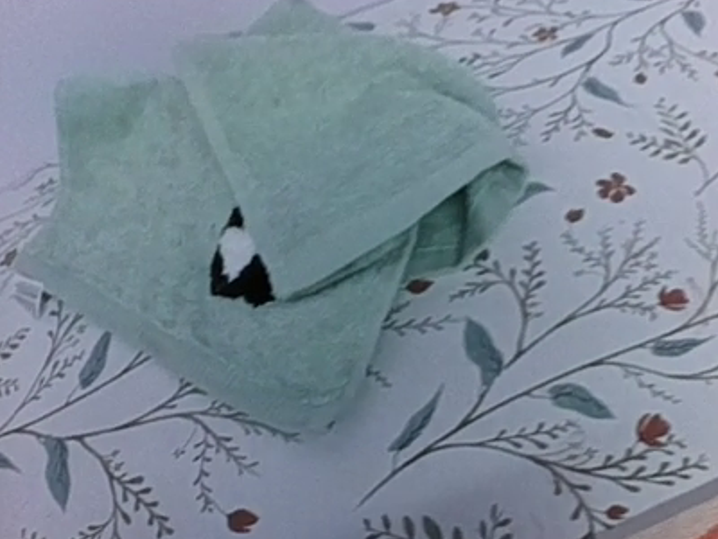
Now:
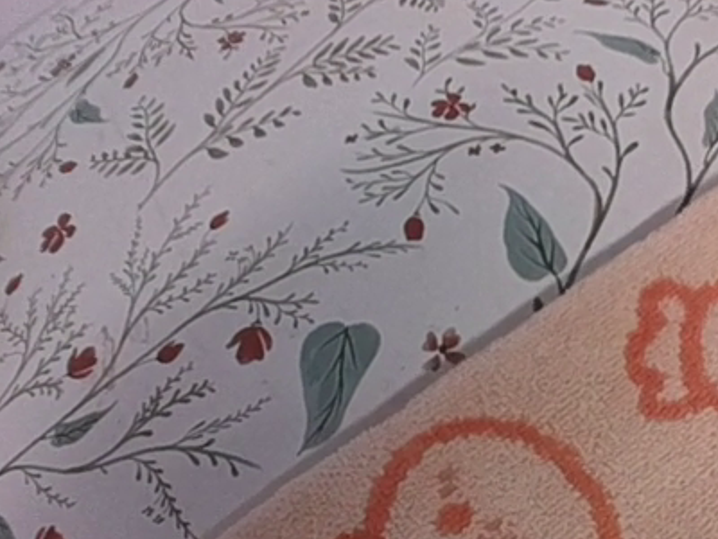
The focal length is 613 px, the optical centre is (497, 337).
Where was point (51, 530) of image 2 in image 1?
[656, 417]
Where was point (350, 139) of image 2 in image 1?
out of view
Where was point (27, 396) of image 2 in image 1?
[617, 311]
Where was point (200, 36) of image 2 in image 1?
[695, 63]
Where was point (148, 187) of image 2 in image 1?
[699, 181]
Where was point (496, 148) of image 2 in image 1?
out of view
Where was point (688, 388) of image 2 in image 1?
out of view
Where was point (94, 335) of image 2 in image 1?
[681, 281]
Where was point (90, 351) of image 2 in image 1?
[680, 292]
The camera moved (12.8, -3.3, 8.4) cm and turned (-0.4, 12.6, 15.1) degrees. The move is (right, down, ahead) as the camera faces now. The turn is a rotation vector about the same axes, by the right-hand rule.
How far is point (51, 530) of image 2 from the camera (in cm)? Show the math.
Same point in image 1: (656, 417)
Lens distortion: too large to triangulate
Depth ≈ 12.3 cm
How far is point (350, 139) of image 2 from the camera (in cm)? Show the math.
Same point in image 1: out of view, so can't triangulate
Depth ≈ 18.1 cm
